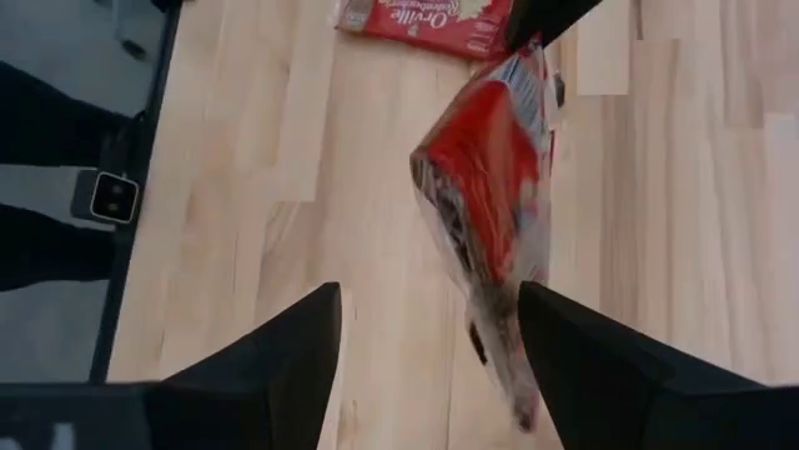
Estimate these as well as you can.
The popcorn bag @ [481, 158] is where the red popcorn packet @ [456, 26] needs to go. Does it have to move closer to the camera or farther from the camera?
Closer

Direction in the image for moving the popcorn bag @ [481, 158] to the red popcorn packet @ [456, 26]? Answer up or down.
Up

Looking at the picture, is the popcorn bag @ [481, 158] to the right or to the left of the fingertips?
Right

